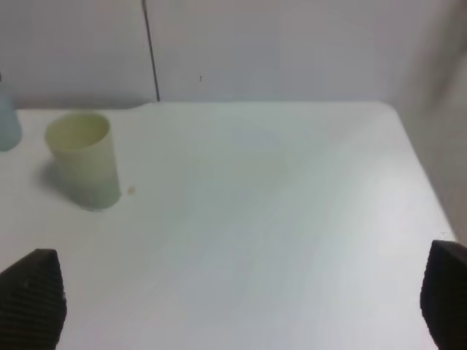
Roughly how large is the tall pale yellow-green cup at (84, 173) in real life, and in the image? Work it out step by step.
Physical size ≈ 11.7 cm
Edges: (75, 112), (89, 208)
Size in pixels = √((89 - 75)² + (208 - 112)²) = 97 px
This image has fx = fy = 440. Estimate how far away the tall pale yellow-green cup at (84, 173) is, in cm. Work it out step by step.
Distance = focal length · physical size / size in pixels = 440 · 11.7 / 97 = 53.1 cm
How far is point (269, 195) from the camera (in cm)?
60.7
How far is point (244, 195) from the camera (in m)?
0.603
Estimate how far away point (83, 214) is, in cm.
55.5
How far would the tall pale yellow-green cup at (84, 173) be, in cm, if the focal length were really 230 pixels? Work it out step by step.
Distance = focal length · physical size / size in pixels = 230 · 11.7 / 97 = 27.7 cm
